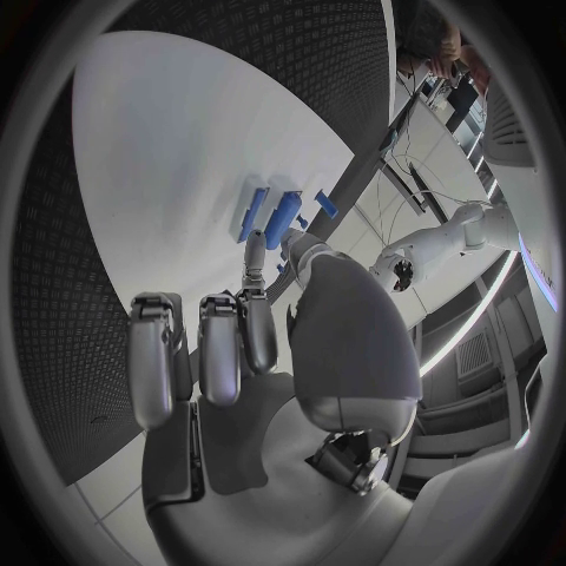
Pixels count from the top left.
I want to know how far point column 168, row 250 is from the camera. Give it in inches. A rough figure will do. It's about 4 in away.
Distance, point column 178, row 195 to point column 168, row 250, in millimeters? Somewhere around 37 mm.
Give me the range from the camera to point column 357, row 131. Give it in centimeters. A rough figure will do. About 21 cm from the camera.
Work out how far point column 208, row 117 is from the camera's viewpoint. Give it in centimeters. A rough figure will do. About 6 cm.
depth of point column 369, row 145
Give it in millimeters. It's 322 mm away.
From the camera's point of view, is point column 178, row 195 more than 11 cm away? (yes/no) no
